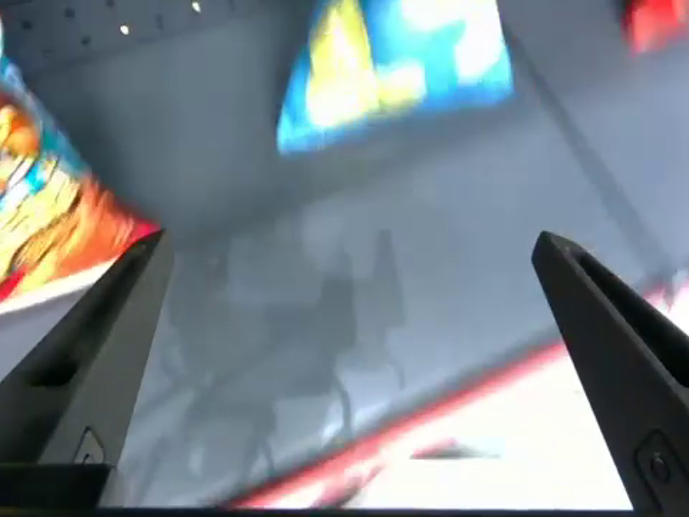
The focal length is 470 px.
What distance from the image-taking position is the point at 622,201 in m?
0.311

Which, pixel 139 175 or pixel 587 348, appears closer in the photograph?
pixel 587 348

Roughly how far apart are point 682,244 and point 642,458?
27.4 centimetres

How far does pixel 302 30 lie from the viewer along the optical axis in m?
0.328

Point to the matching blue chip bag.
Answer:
[394, 65]

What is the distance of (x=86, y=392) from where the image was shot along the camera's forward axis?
0.078 metres

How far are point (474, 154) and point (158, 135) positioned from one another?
7.99 inches

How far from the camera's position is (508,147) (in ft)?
1.036

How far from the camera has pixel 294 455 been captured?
25.0 centimetres

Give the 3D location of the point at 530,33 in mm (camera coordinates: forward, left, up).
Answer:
(344, -132, 160)

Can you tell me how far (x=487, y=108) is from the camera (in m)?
0.322

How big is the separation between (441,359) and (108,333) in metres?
0.215

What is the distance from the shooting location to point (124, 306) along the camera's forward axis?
94mm

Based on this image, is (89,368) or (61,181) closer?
(89,368)

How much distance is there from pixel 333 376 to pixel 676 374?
0.634 ft

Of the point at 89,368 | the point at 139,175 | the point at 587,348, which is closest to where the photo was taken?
the point at 89,368

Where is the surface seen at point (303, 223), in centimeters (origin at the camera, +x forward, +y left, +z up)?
(28.7, 2.5, 2.1)

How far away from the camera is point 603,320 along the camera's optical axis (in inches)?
3.92
